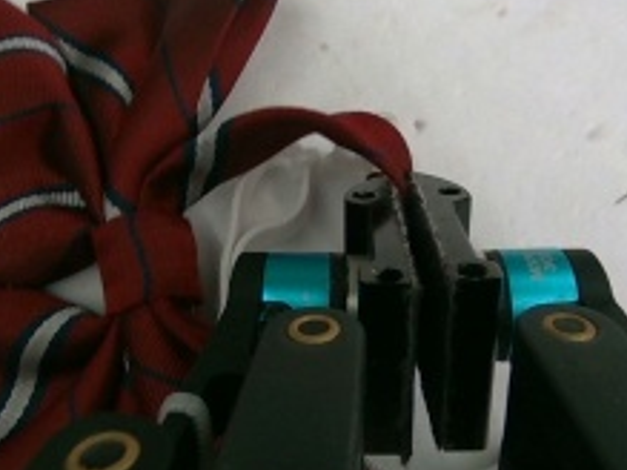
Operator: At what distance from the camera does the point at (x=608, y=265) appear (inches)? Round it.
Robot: 5
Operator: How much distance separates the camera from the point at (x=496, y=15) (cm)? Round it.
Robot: 14
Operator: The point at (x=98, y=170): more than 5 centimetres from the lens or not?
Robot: Yep.
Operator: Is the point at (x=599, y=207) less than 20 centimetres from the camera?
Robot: Yep.
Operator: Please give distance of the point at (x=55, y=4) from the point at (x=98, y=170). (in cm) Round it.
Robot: 4
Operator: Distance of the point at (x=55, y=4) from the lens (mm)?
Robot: 131
